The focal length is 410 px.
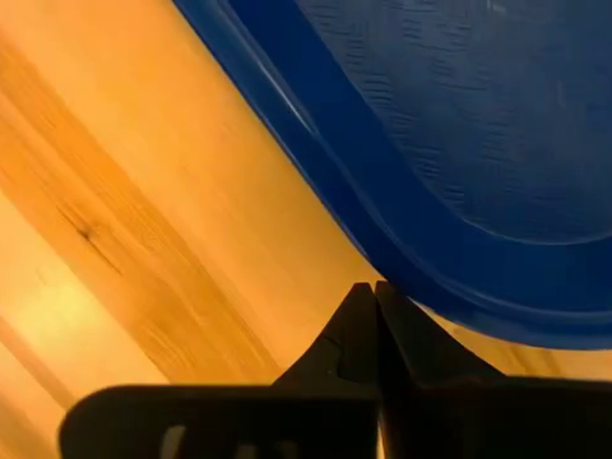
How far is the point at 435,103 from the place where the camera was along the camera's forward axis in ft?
0.298

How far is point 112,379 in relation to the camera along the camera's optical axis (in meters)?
0.128

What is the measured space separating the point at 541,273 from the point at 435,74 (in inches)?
2.02

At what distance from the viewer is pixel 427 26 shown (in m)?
0.087

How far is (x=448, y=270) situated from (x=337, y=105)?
0.146ft

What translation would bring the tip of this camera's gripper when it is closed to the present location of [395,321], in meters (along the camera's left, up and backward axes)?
(-0.003, 0.001, 0.027)

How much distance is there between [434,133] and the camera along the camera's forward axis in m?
0.093

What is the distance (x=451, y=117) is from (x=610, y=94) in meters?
0.032

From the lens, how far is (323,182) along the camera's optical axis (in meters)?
0.093

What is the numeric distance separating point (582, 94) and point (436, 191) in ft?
0.117

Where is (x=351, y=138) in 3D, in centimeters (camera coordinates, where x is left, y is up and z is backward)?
(-1.0, 2.0, -9.3)

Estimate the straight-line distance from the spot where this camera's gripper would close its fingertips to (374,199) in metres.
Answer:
0.031

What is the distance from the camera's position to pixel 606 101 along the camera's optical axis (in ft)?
0.279

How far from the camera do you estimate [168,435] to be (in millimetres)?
36

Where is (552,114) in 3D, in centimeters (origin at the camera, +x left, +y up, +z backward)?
(-5.3, 2.5, -8.7)

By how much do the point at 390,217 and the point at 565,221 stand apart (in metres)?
0.041

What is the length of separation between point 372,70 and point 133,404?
0.262 feet

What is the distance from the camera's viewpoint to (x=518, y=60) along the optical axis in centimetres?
8.6

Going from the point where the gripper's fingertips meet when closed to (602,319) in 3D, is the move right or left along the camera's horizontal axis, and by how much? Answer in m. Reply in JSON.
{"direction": "right", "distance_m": 0.051}

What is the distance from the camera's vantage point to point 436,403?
5.7 cm

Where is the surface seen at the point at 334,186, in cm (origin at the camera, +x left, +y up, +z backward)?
(-0.6, 0.9, -9.3)
